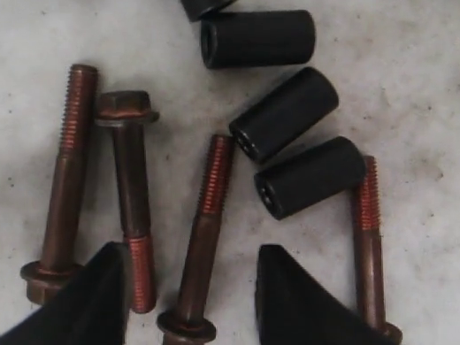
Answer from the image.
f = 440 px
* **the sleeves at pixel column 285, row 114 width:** 16 millimeters
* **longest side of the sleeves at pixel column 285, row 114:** 33 millimeters
